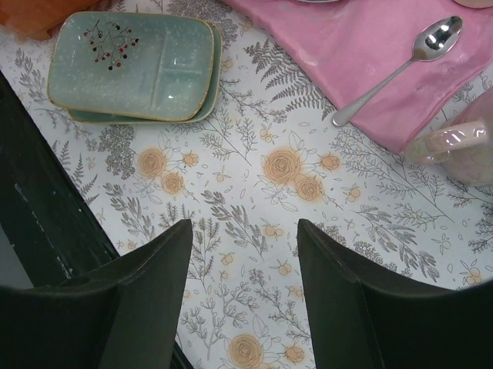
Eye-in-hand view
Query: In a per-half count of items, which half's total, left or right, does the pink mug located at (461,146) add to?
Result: right
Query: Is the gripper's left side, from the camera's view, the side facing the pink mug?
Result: no
